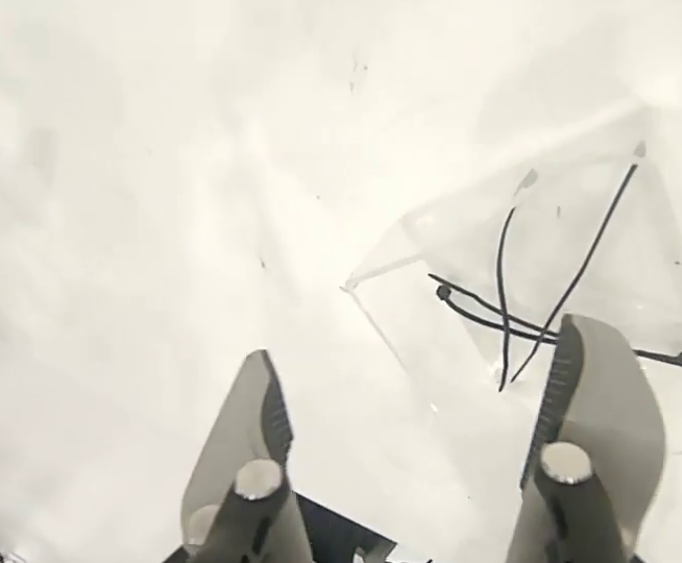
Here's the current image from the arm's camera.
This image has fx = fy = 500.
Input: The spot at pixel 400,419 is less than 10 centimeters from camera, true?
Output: nope
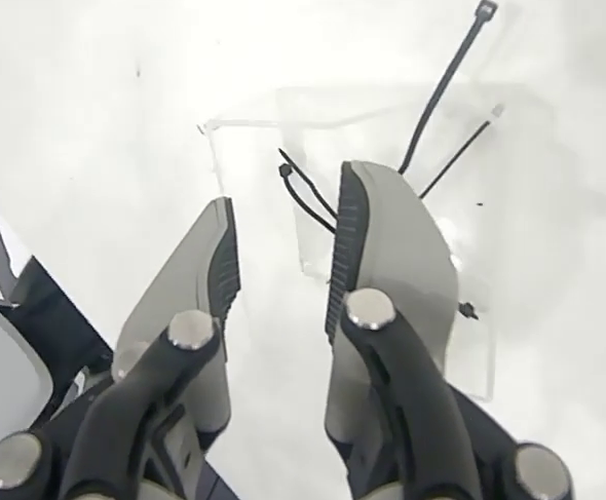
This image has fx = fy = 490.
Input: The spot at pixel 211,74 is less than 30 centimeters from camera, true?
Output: yep
